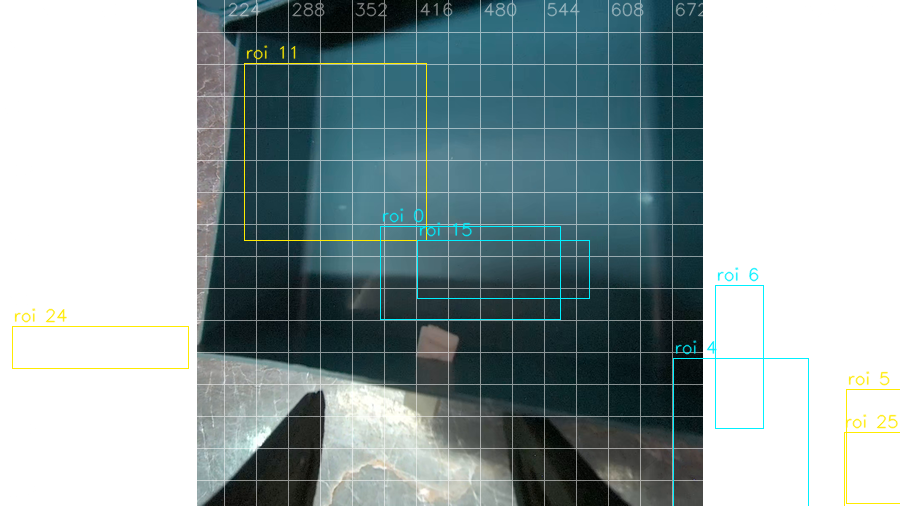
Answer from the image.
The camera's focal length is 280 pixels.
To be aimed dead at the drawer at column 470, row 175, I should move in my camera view up.
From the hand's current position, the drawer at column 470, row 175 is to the right.
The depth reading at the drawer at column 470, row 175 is 6 in.
